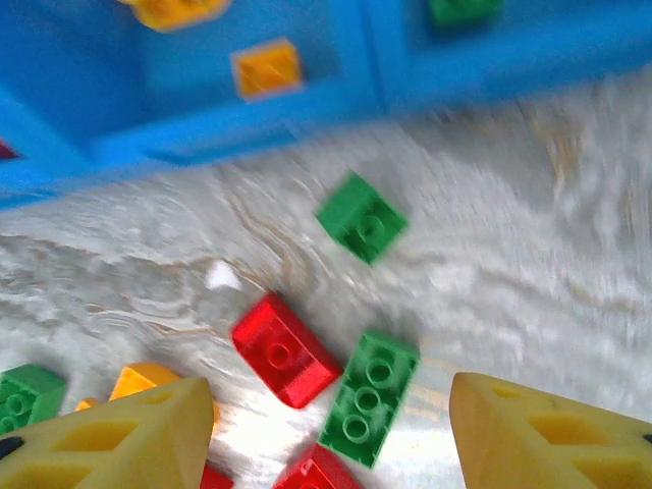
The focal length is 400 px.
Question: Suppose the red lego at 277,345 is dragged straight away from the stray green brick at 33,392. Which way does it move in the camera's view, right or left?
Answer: right

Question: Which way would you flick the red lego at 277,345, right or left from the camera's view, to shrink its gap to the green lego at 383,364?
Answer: right

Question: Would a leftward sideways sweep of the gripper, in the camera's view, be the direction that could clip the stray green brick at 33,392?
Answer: yes

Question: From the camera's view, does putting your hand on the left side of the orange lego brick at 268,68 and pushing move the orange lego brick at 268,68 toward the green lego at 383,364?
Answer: yes

